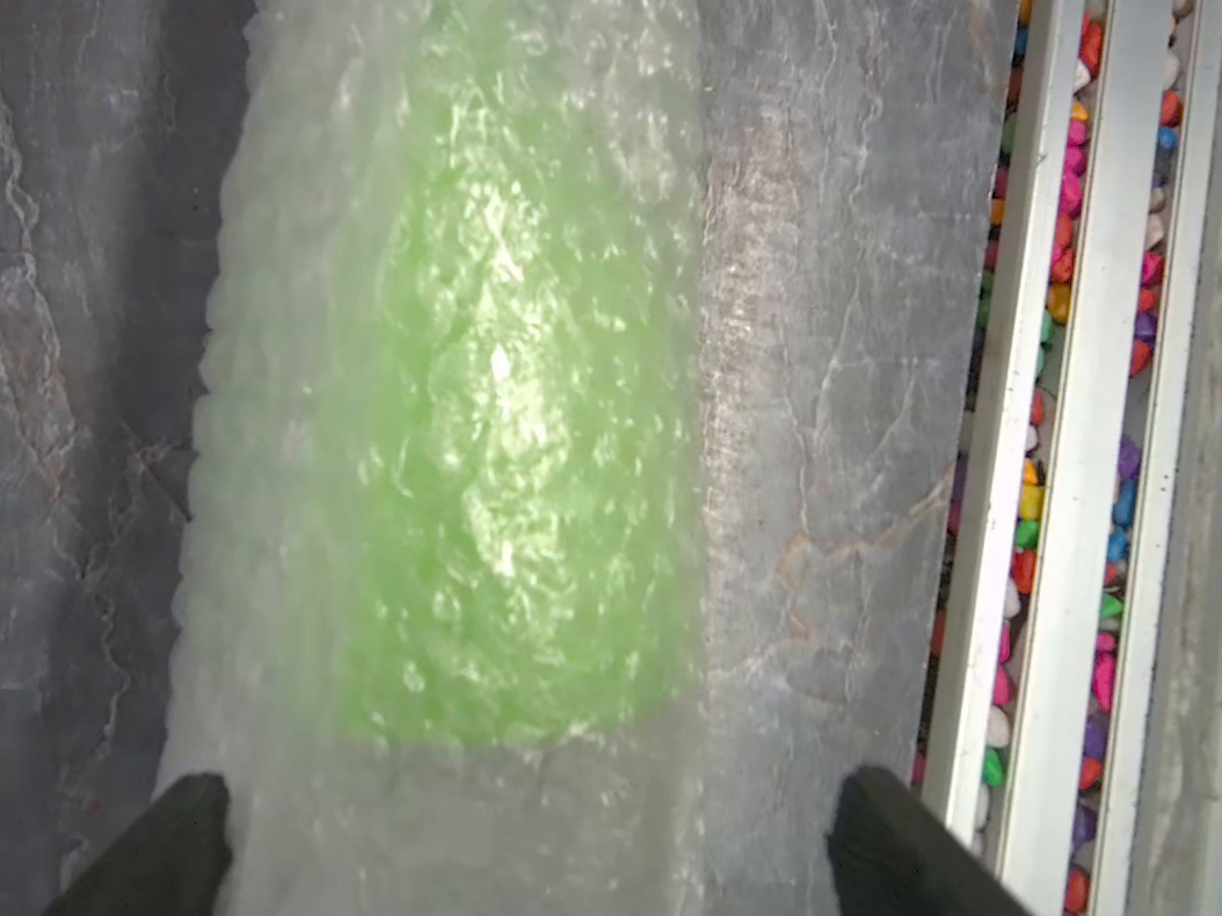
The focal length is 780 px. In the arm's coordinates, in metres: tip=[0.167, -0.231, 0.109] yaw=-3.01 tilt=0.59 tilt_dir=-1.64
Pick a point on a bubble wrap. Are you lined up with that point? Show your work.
Bubble wrap: pixel (538, 28)
Going straight down, the gripper lands at: (468, 642)
Offset right in the picture: about 0.003 m
Offset up in the picture: about 0.097 m
Picture right, in the arm's axes = (cos(yaw), sin(yaw)) = (cos(-3.01), sin(-3.01)) = (-0.991, -0.131)
Picture up, in the arm's axes = (-sin(yaw), cos(yaw)) = (0.131, -0.991)
Move = offset right * picture right + offset up * picture up = 0.003 * (-0.991, -0.131) + 0.097 * (0.131, -0.991) = (0.010, -0.097) m
Goal = tip + move = (0.167, -0.231) + (0.010, -0.097) = (0.177, -0.328) m
Length of the move = sqrt(0.010^2 + (-0.097)^2) = 0.098 m
Lined up (within 0.02 m)? 0.098 >= 0.02, so no
